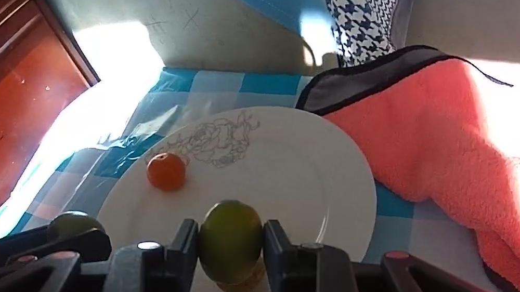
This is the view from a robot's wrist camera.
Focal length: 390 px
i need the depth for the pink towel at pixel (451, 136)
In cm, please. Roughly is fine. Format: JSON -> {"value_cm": 21}
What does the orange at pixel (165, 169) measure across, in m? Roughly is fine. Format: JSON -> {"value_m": 0.03}
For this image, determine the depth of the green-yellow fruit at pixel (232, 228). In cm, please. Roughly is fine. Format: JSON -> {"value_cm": 14}
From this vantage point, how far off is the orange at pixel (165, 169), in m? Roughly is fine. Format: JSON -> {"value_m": 0.29}
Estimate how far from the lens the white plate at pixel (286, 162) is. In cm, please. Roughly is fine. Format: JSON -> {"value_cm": 28}
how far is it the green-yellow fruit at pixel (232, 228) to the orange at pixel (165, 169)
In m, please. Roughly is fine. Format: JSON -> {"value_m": 0.16}
